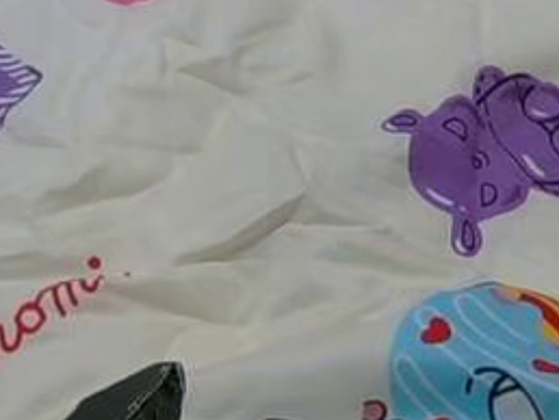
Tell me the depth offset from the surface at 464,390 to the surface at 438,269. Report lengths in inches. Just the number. 3.1
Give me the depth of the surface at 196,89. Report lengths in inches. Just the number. 20.8
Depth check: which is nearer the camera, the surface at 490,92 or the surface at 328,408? surface at 328,408
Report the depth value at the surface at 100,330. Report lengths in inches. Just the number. 17.4
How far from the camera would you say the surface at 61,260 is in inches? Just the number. 18.6
